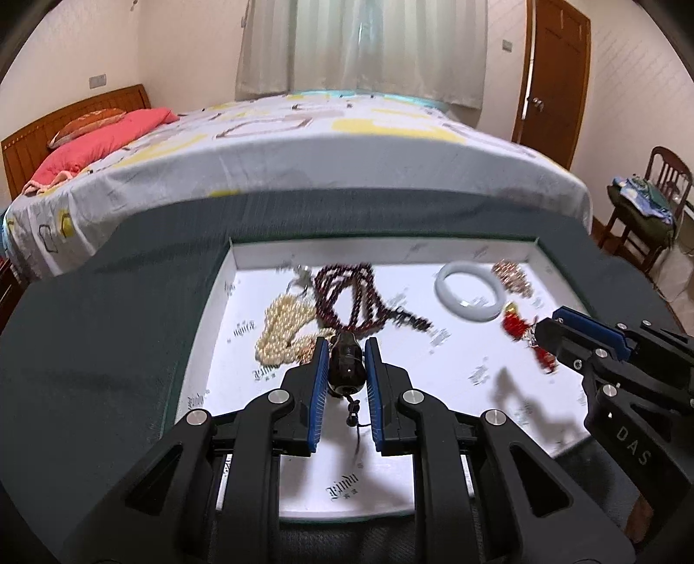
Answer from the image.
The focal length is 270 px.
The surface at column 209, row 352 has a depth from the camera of 17 centimeters.
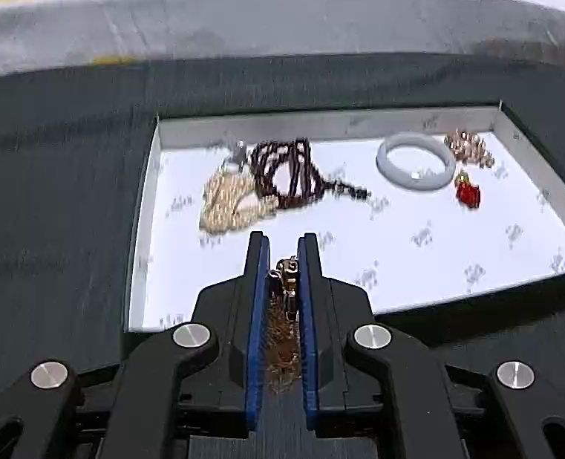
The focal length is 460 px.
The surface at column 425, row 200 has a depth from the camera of 35 centimeters.
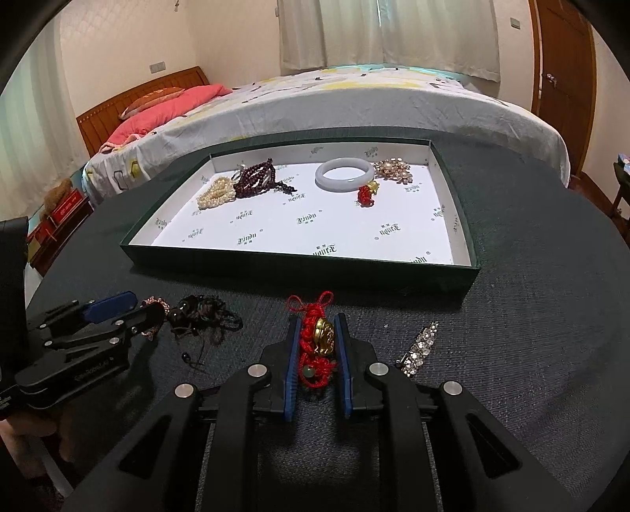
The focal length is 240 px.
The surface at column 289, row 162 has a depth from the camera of 32 centimeters.
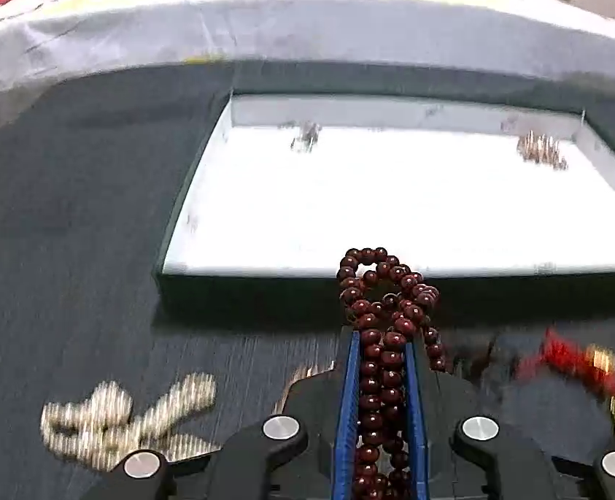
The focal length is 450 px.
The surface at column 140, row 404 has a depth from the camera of 20 centimeters.
